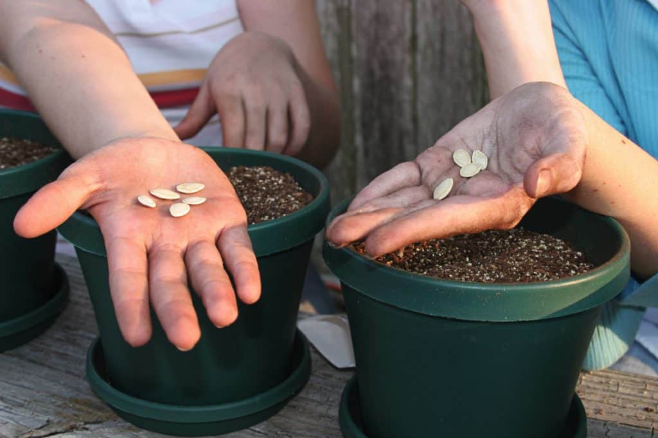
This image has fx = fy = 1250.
viewer distance to the pot saucer at (198, 414): 93cm
the second green flower pot at (219, 353) range from camera: 92cm
estimated depth of pixel (536, 34): 103cm
distance from camera to the green pot rim at (480, 293): 80cm
